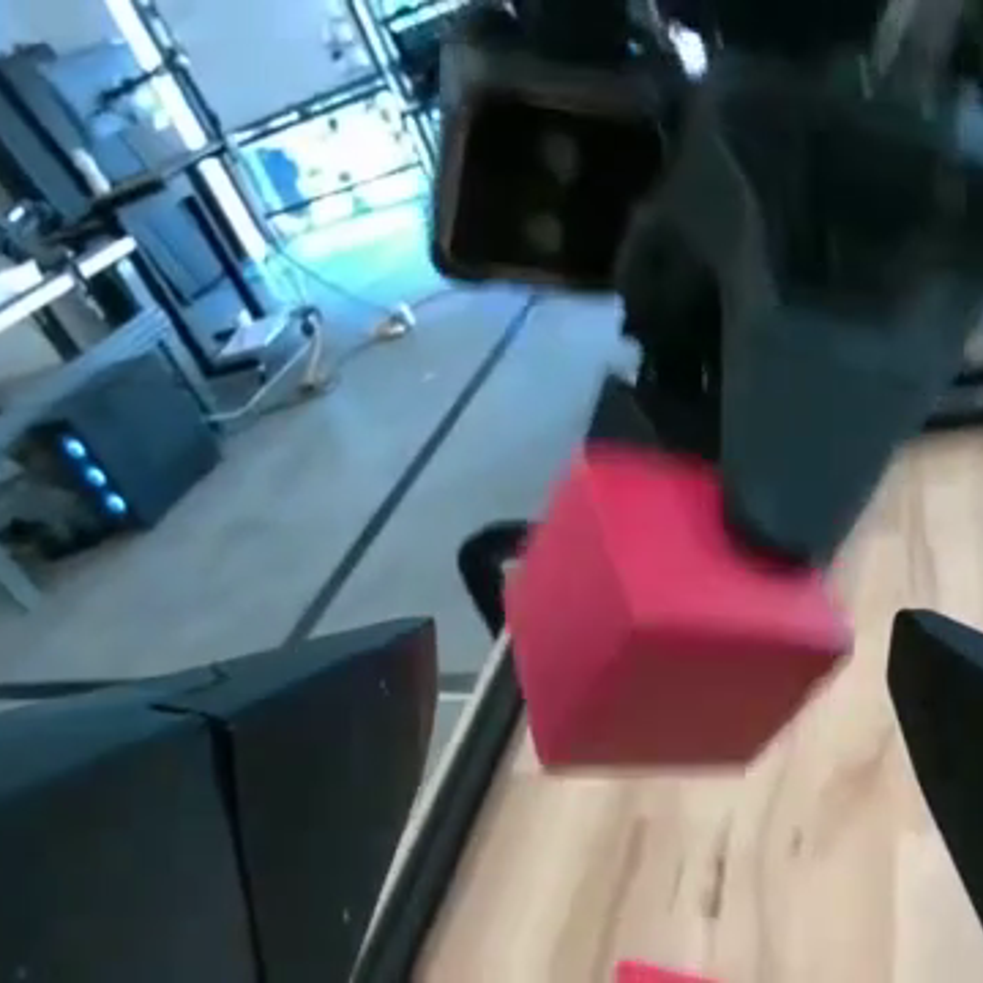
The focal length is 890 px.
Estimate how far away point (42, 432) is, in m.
3.202
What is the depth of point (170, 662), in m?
2.533
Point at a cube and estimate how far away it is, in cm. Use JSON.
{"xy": [670, 615], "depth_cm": 9.5}
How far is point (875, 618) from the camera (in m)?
0.522
